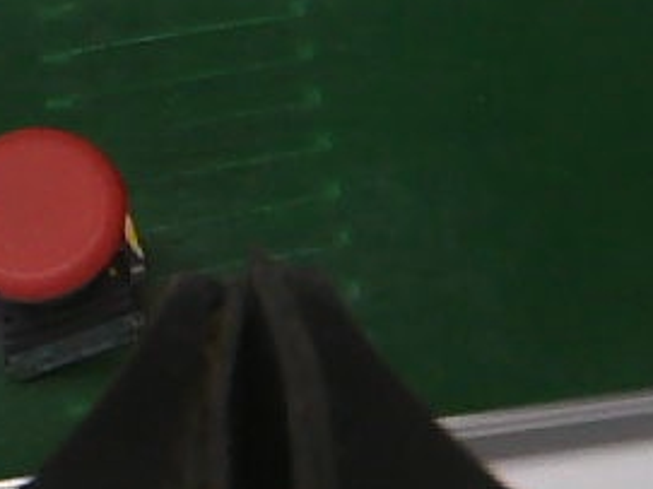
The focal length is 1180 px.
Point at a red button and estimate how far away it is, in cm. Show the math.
Location: (34, 205)
Edge pixels: (33, 128), (33, 299)
Apparent size = 299 - 128 = 171 px
Real size ≈ 4.0 cm
Depth = focal length * real size / apparent size = 1180 * 4.0 / 171 = 27.6 cm
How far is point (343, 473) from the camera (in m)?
0.078
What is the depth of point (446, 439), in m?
0.084
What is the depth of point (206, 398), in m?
0.091
